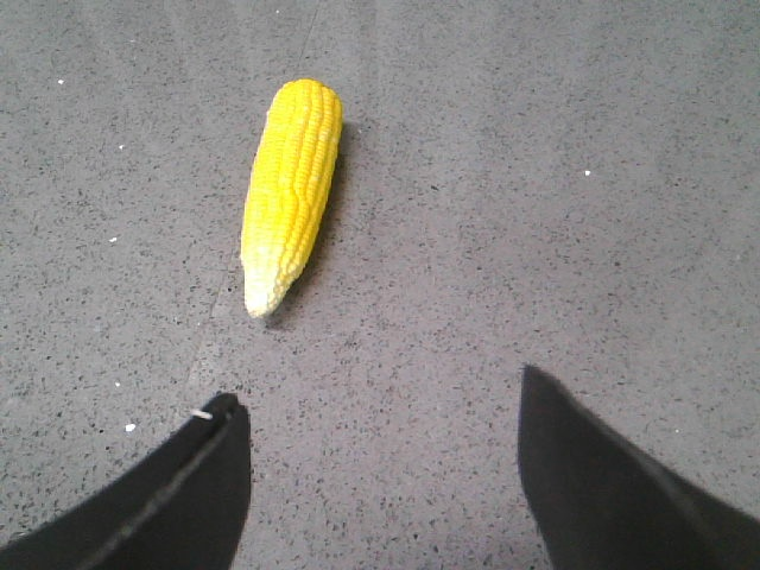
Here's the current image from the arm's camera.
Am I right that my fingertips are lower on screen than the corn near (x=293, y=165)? yes
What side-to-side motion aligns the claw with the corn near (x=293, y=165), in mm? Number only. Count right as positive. -55
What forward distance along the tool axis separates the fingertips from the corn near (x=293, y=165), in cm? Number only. 25.4
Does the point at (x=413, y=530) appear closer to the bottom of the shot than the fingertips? yes
